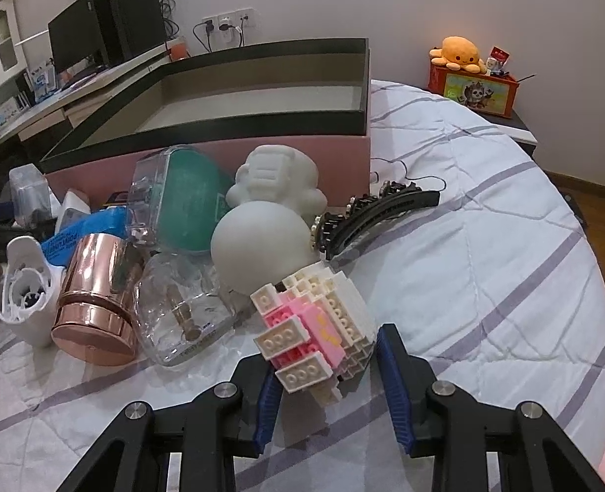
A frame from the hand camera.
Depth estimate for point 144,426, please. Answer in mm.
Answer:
Somewhere near 59 millimetres.
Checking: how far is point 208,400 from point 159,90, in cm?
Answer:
That's roughly 41.3 centimetres.
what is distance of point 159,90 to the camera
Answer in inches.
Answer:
I'd estimate 13.6 inches.
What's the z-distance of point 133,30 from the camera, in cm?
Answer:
87.0 centimetres, roughly.
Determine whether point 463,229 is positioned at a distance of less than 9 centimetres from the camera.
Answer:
no
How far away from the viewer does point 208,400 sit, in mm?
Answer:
I'd estimate 70 millimetres.
